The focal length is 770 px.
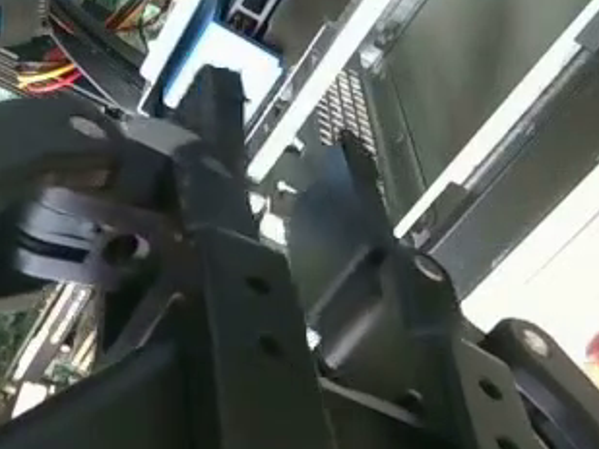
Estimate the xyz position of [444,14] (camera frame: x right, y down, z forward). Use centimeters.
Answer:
(5.8, -8.5, 31.2)

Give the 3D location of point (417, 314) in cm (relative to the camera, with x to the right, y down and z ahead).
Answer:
(1.7, 1.3, 11.2)

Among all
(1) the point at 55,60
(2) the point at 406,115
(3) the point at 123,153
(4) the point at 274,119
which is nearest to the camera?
(3) the point at 123,153

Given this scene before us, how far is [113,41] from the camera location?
26.8cm

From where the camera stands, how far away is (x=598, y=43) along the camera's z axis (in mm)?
179

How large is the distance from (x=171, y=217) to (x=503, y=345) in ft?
0.18

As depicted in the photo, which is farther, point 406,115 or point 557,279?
point 557,279

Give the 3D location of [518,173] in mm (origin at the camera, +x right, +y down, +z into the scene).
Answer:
(53, -13, 193)

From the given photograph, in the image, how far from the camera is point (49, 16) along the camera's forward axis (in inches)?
10.23

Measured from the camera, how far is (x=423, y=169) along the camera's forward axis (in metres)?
0.27

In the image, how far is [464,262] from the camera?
0.21 m

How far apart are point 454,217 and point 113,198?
0.390 ft

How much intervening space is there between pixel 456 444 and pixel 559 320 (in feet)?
1.31

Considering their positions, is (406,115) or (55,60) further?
(406,115)

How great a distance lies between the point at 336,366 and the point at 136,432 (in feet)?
0.17

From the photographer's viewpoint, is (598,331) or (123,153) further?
(598,331)

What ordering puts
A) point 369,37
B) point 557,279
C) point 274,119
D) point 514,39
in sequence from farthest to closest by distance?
point 557,279 > point 369,37 > point 514,39 > point 274,119

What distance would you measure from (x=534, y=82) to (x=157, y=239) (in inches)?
4.51

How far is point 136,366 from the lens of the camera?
0.08 meters

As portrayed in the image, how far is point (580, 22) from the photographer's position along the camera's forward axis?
178mm

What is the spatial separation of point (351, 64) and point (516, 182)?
0.16m

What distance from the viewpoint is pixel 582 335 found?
0.47 meters

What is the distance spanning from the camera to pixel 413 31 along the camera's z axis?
0.34 m
